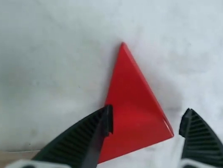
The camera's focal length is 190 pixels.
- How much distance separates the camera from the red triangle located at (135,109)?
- 12.3 cm
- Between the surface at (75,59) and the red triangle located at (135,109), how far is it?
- 4.9 cm
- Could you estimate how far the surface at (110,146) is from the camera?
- 13.8 cm
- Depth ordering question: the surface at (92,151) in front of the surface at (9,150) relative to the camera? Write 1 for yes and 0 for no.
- 1
